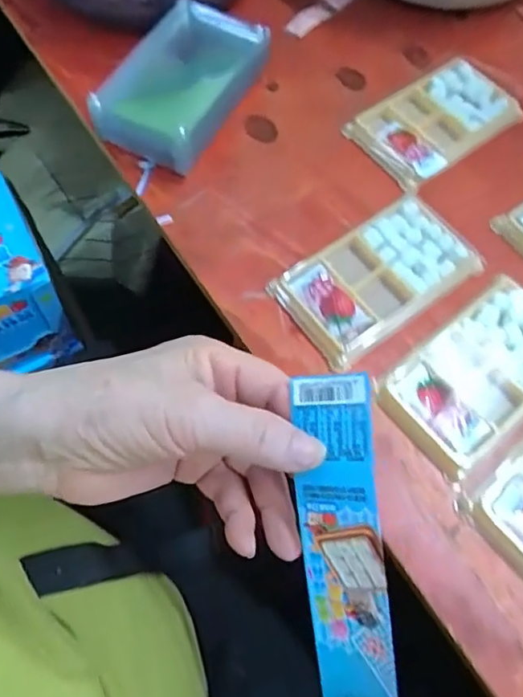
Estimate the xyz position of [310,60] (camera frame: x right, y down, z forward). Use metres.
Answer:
(0.044, -0.260, 0.479)

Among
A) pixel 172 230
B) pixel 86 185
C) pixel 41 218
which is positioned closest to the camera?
pixel 172 230

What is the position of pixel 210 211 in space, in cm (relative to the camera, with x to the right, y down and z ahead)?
(-3.8, -10.2, 39.9)

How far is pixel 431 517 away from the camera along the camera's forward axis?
324mm

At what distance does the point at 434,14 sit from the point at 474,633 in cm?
51.9

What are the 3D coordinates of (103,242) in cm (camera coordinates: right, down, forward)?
(-30.8, -20.7, 104.1)

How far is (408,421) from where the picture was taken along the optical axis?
1.112ft

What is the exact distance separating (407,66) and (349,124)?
0.325 ft

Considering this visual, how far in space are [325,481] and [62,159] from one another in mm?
1203

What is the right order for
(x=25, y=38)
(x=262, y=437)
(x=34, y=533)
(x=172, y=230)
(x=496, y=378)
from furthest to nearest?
(x=25, y=38) → (x=172, y=230) → (x=496, y=378) → (x=34, y=533) → (x=262, y=437)

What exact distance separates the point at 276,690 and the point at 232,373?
0.799 feet

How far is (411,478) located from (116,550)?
0.611ft

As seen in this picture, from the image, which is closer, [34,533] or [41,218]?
[34,533]

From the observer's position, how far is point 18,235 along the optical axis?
21.69 inches

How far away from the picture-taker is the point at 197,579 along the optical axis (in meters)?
0.39

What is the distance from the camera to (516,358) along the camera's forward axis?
14.07 inches

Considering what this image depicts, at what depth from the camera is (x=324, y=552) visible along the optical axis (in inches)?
9.20

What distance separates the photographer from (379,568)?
22.2cm

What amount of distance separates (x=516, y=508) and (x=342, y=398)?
156 mm

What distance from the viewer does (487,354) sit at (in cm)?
35.8

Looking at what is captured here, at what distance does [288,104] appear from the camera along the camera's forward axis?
454mm

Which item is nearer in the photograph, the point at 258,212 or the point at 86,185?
the point at 258,212
